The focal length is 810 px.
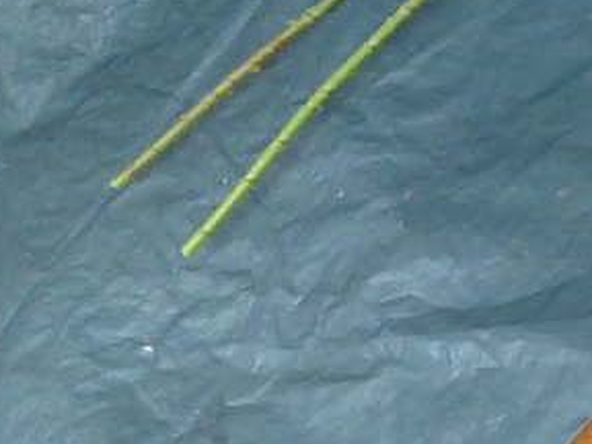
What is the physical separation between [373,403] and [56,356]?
7.30 inches

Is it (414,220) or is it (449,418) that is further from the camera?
(414,220)

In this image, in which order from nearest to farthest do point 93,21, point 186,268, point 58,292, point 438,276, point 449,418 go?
point 449,418
point 438,276
point 186,268
point 58,292
point 93,21

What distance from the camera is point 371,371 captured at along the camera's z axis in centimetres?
29.8

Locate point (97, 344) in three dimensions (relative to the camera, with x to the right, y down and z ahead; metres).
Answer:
(-0.093, 0.059, 0.393)

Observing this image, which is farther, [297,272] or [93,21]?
[93,21]

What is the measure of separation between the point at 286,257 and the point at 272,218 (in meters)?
0.022

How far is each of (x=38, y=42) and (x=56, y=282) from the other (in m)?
0.142

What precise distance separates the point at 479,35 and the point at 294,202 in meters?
0.103

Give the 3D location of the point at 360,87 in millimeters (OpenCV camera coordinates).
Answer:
(28, -57, 350)

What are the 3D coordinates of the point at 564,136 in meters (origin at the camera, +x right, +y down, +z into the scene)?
(0.096, -0.031, 0.282)

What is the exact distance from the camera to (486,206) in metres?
0.289

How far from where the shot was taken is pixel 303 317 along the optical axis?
327 millimetres

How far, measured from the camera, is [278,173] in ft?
1.191

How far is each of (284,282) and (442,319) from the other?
3.18 inches

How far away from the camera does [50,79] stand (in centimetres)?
47.8

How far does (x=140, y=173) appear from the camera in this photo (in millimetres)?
418

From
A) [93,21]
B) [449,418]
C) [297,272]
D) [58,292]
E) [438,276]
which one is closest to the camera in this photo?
[449,418]

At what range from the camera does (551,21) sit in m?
0.307

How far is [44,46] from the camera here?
478 mm

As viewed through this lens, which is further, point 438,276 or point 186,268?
point 186,268

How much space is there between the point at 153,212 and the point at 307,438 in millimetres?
149

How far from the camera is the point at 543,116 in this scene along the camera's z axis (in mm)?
291
